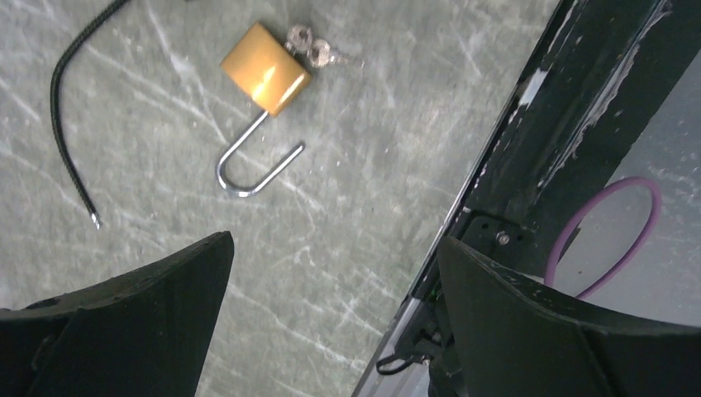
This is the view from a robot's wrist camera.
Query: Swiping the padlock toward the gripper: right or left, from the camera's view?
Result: right
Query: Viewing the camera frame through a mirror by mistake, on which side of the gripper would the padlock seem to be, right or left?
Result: right
